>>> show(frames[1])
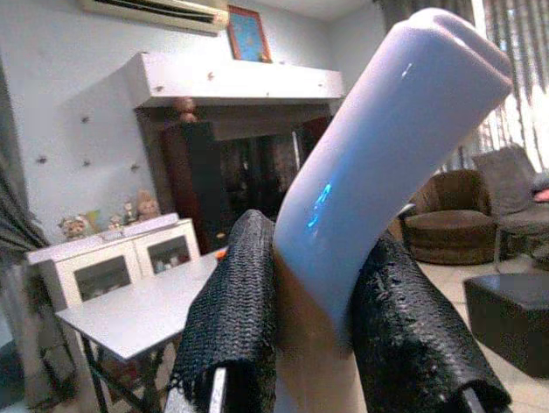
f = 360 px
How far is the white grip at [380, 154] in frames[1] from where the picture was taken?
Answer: roughly 6.7 cm
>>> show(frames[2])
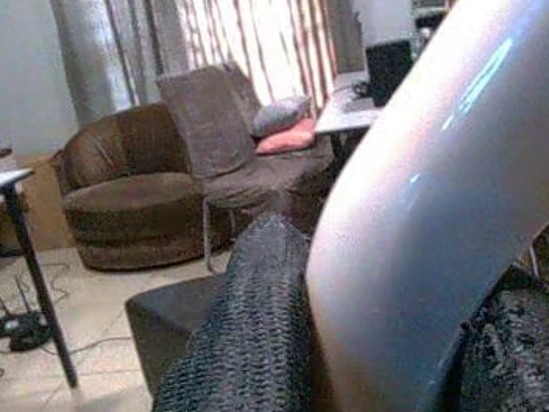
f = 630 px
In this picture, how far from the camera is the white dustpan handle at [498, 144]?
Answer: roughly 6.5 cm
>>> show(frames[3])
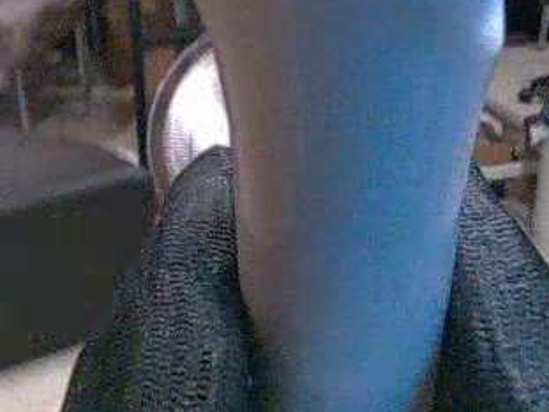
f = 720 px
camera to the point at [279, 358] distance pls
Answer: roughly 6.7 cm
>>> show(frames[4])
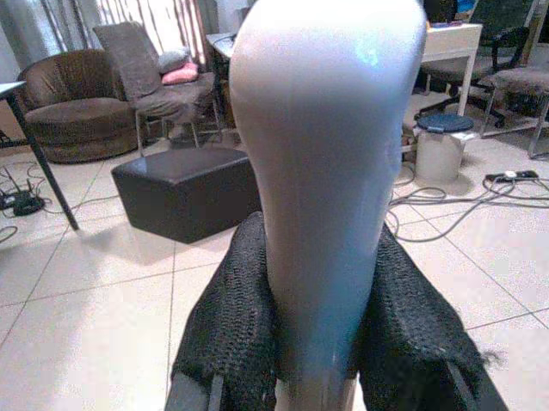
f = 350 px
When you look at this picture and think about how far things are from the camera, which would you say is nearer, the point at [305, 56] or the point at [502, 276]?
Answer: the point at [305, 56]
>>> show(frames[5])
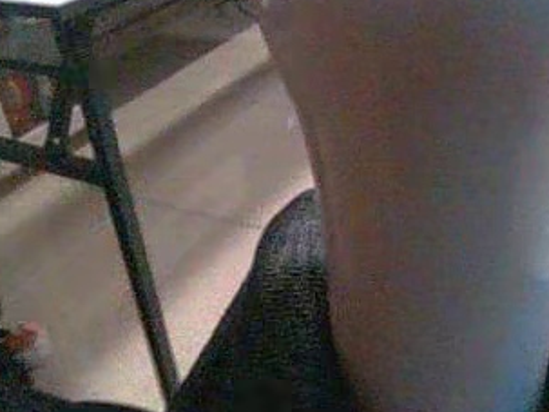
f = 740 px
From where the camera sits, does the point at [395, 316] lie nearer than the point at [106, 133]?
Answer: yes
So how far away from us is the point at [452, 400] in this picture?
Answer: roughly 6.0 cm
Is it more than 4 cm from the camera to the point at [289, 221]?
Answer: yes
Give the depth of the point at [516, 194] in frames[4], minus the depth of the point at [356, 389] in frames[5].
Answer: 142.1 cm
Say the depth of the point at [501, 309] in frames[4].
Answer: roughly 100.2 cm
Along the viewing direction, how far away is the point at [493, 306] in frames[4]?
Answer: roughly 101.0 cm
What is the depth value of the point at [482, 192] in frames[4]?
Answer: roughly 152.8 cm
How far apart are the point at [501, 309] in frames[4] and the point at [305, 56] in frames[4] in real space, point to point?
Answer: roughly 119.2 cm
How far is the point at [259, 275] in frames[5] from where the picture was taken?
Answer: roughly 7.3 cm
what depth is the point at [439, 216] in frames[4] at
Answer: roughly 140.0 cm
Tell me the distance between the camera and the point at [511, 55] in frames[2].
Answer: roughly 6.4 cm
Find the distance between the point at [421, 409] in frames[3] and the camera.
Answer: roughly 6.9 cm
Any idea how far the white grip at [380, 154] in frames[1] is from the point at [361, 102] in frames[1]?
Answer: roughly 1.1 cm
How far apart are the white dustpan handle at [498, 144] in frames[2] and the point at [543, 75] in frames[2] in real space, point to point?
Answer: roughly 0.8 cm
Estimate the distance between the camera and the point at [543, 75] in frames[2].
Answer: roughly 6.3 cm
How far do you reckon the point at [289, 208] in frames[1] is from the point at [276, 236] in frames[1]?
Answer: roughly 0.7 cm
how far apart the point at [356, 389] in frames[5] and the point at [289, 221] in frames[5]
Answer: roughly 2.0 cm
